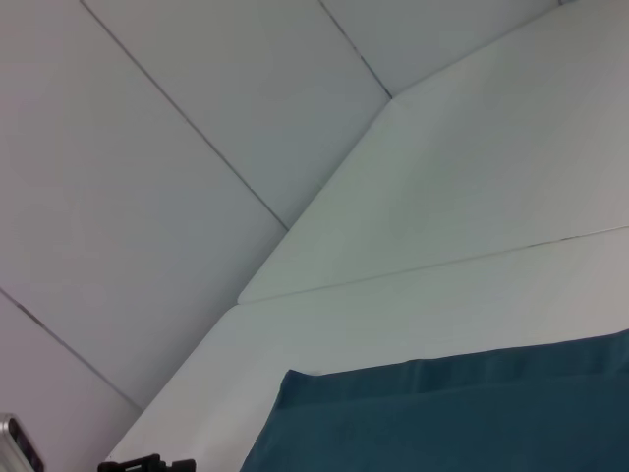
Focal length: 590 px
1. Say whether pixel (100, 120) sits closer to the lens than pixel (415, 320) does. True or false?
false
2. distance camera pixel (571, 57)
about 30.0 inches
3. How far from pixel (135, 94) is pixel (514, 236)?
about 27.4 inches
4. depth from camera for pixel (180, 338)
about 37.6 inches
